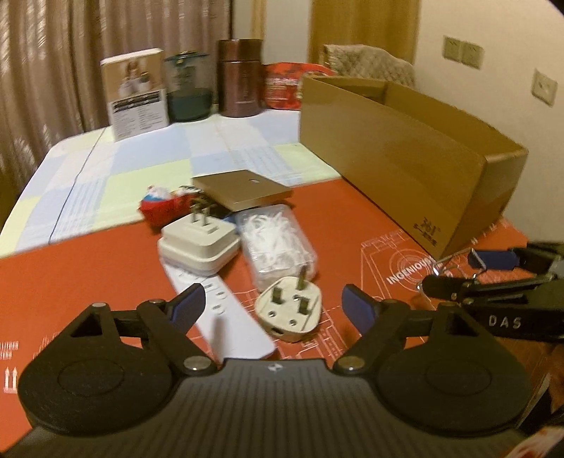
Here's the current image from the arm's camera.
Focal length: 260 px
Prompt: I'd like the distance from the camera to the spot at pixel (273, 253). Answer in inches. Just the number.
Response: 8.9

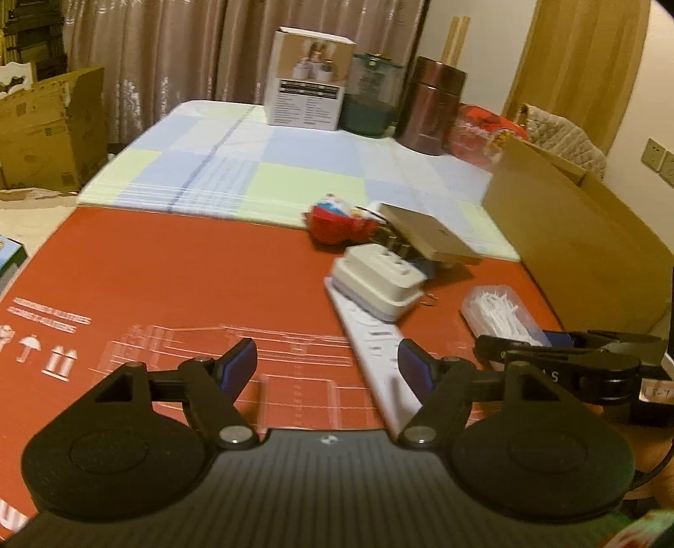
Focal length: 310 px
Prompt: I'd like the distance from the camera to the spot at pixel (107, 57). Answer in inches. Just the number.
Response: 39.3

